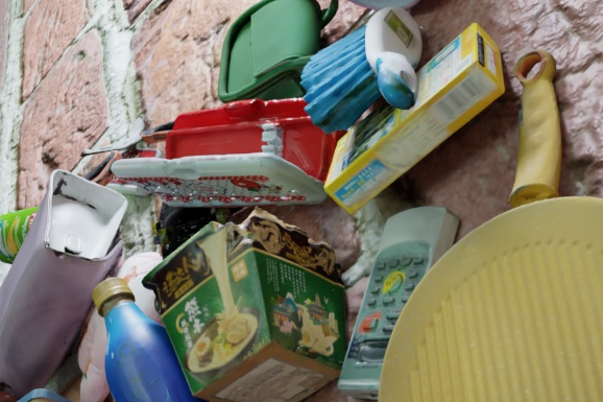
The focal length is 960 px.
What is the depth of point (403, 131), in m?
0.667
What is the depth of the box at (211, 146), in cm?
80.7
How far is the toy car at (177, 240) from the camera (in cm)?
83.7
